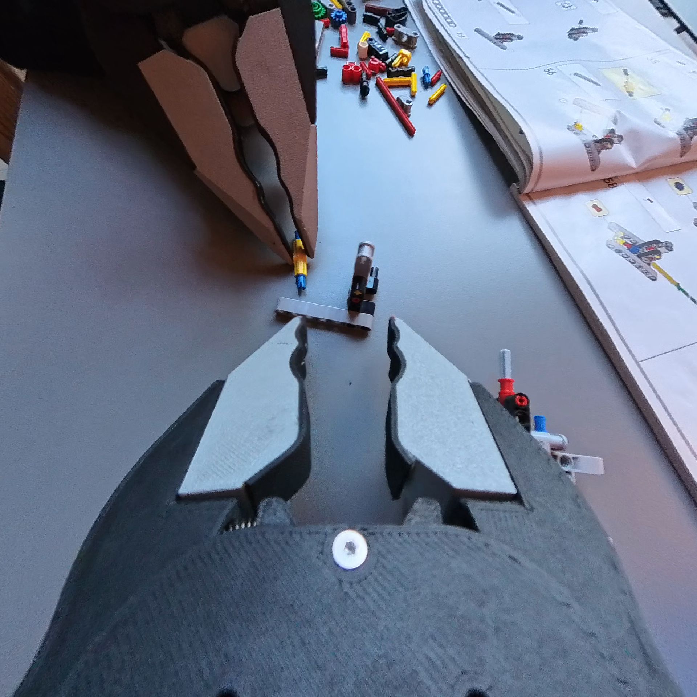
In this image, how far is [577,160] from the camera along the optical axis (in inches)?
7.69

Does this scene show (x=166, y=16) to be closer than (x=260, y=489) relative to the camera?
No

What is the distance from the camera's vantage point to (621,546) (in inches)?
5.59

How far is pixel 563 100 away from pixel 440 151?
0.317 feet

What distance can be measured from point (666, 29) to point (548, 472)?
1.615 feet

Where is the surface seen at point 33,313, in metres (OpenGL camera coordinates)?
(-0.171, 0.019, -0.159)

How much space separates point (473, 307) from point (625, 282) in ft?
0.33

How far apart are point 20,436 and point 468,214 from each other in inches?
11.10

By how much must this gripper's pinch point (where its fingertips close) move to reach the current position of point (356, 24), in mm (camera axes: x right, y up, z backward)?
(8, 277, -110)

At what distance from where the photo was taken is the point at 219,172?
0.14 meters

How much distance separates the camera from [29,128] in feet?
0.65

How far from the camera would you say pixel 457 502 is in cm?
6.2

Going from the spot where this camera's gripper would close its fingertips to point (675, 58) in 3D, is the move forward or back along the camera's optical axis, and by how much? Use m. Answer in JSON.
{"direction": "forward", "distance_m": 0.090}

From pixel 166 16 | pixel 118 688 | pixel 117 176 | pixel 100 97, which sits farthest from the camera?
pixel 100 97

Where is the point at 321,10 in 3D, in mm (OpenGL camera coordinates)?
(-24, 290, -251)

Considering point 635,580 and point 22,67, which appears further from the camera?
point 22,67

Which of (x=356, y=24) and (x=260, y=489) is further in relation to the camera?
(x=356, y=24)

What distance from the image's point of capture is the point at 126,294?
0.545 feet

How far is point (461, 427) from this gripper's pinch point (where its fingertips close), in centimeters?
8.8

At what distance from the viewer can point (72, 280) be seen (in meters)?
0.17

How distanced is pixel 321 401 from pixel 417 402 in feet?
0.26

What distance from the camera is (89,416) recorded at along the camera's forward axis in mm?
144

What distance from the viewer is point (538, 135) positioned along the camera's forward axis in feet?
0.63

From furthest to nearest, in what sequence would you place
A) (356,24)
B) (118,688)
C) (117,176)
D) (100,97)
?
(356,24) → (100,97) → (117,176) → (118,688)

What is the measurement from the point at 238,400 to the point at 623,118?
1.018 feet

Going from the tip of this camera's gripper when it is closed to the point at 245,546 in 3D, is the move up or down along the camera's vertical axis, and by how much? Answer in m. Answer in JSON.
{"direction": "down", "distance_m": 0.048}

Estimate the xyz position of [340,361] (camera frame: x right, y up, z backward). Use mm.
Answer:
(-5, -7, -163)
